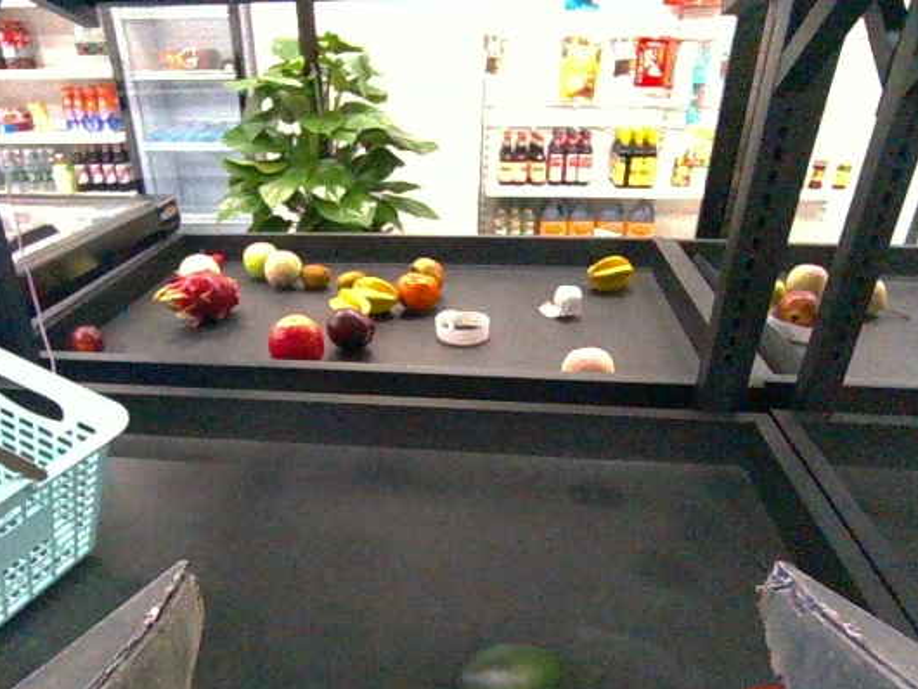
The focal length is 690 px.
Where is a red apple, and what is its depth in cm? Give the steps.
Pixel: (297, 336)
Opposite edges: (269, 336), (323, 336)
Apparent span = 323 − 269 = 54 px
Actual span ≈ 8.8 cm
Distance = focal length × actual span ÷ apparent span = 690 × 8.8 ÷ 54 = 112.4 cm
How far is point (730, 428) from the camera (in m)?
0.888
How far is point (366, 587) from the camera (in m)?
0.719
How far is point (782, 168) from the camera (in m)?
0.765
